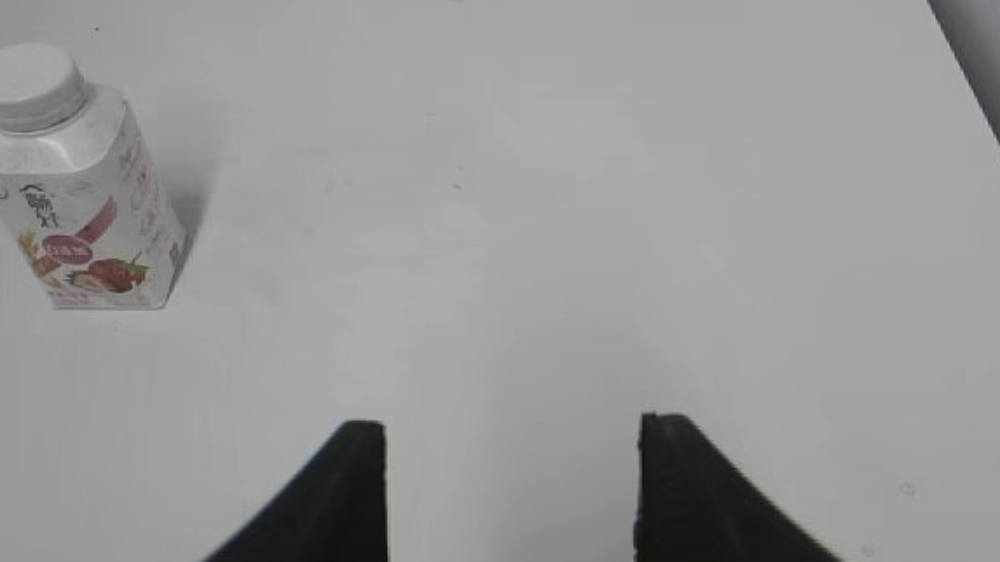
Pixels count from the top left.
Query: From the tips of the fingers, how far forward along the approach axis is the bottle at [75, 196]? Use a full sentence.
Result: The forward offset of the bottle at [75, 196] from the gripper's fingertips along the gripper's axis is 24.6 cm.
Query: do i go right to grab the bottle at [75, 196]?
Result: No.
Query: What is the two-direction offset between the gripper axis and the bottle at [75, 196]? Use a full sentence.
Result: The in-plane displacement from the gripper axis to the bottle at [75, 196] amounts to 17.6 cm to the left and 3.4 cm down.
